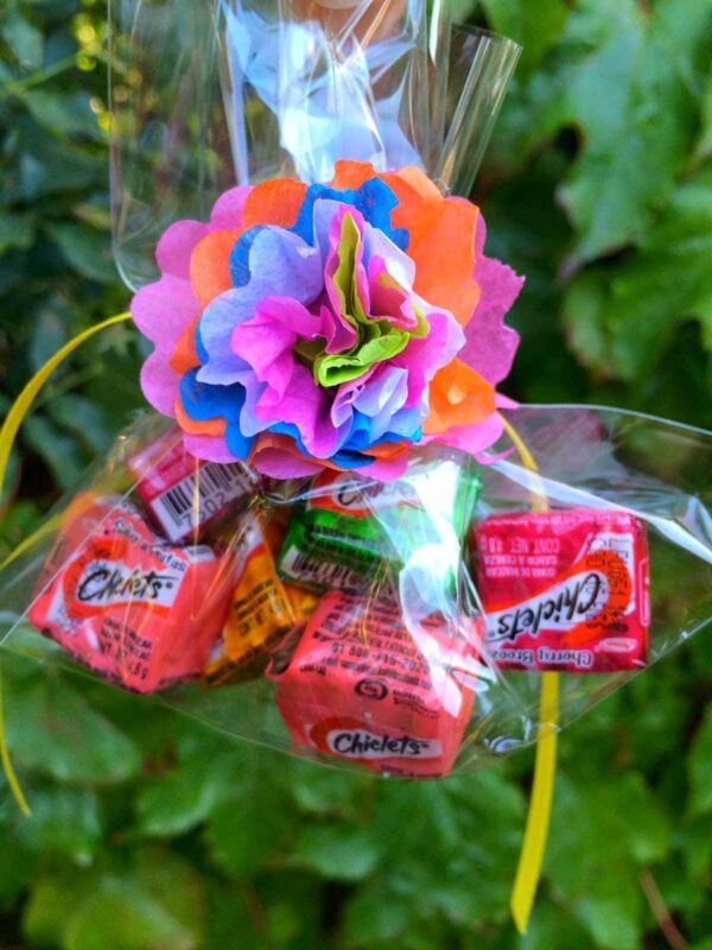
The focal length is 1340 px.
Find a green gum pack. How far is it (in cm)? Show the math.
Position in the image: (375, 524)
Edges: (278, 562), (480, 483)
Apparent size = √((480 − 278)² + (562 − 483)²) = 217 px
Real size ≈ 3.2 cm
Distance from the camera = focal length × real size / apparent size = 1340 × 3.2 / 217 = 19.8 cm
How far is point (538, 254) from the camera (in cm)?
30.0
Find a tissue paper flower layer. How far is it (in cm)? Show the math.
Position in the image: (328, 325)
Edges: (150, 336), (506, 311)
Apparent size = √((506 − 150)² + (336 − 311)²) = 357 px
Real size ≈ 4.9 cm
Distance from the camera = focal length × real size / apparent size = 1340 × 4.9 / 357 = 18.4 cm
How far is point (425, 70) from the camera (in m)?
0.206
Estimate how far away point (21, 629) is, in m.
0.211
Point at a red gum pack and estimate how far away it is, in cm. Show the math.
Position in the image: (380, 686)
Edges: (273, 663), (470, 708)
Apparent size = √((470 − 273)² + (708 − 663)²) = 202 px
Real size ≈ 2.9 cm
Distance from the camera = focal length × real size / apparent size = 1340 × 2.9 / 202 = 19.2 cm
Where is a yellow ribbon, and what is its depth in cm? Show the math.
Position in the image: (545, 748)
Edges: (516, 431), (523, 930)
Apparent size = √((523 − 516)² + (930 − 431)²) = 499 px
Real size ≈ 8.7 cm
Distance from the camera = focal length × real size / apparent size = 1340 × 8.7 / 499 = 23.4 cm
